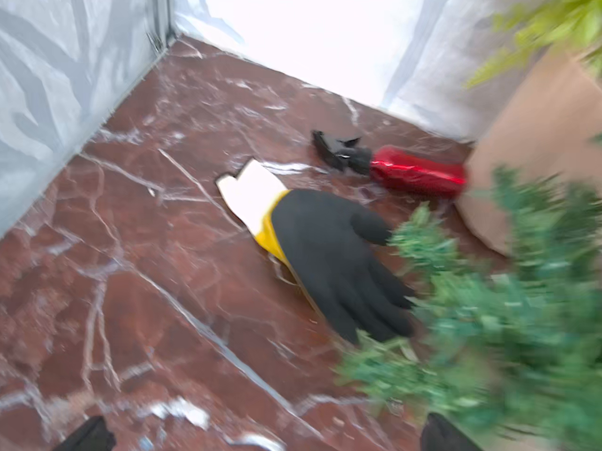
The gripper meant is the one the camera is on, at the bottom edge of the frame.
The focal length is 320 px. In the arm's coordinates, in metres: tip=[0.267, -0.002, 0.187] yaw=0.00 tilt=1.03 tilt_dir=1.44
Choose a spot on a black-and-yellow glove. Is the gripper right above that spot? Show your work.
Black-and-yellow glove: pixel (330, 260)
Spot straight below the gripper: (214, 447)
Error right in the picture ≈ 0.100 m
Error up in the picture ≈ 0.148 m
Picture right, in the arm's axes = (cos(yaw), sin(yaw)) = (cos(0.00), sin(0.00)) = (1.000, 0.000)
Picture up, in the arm's axes = (-sin(yaw), cos(yaw)) = (0.000, 1.000)
Move = error right * picture right + error up * picture up = 0.100 * (1.000, 0.000) + 0.148 * (0.000, 1.000) = (0.100, 0.148) m
New position = tip + move = (0.267, -0.002) + (0.100, 0.148) = (0.367, 0.146) m
Distance to move = sqrt(0.100^2 + 0.148^2) = 0.179 m
Lined up (within 0.02 m)? 0.179 >= 0.02, so no
